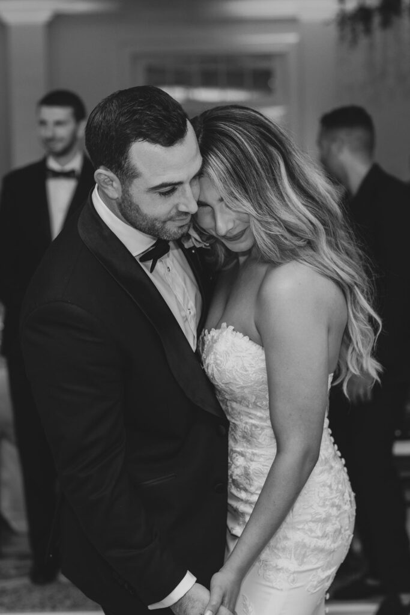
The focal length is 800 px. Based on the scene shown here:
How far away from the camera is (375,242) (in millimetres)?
3064

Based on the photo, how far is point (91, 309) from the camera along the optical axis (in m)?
1.57

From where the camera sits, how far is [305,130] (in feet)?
23.4

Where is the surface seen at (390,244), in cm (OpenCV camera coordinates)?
(71, -24, 303)

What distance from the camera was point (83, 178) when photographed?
3381 mm

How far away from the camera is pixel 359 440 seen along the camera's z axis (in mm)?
3123

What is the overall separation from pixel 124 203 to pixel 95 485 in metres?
0.58

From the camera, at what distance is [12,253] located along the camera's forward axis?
3.38m

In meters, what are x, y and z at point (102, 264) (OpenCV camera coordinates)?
(-0.21, -0.09, 1.62)

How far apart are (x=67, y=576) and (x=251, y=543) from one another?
0.46 m

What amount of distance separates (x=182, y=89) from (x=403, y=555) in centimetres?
553

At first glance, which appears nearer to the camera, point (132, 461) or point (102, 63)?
point (132, 461)

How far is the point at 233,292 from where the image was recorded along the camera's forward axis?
193 centimetres

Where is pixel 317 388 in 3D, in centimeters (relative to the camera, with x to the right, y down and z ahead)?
(24, 17, 170)

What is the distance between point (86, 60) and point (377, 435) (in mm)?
5198

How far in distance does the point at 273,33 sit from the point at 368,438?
507 cm

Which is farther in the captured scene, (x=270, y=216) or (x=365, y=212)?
(x=365, y=212)

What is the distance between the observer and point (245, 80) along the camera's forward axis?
754 cm

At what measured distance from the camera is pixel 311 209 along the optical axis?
5.97 ft

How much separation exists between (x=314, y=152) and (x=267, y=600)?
567 centimetres

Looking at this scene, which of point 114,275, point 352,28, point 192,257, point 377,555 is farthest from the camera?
point 352,28

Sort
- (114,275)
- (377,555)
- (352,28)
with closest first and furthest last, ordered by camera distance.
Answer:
(114,275) < (377,555) < (352,28)

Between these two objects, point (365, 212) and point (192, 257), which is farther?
point (365, 212)
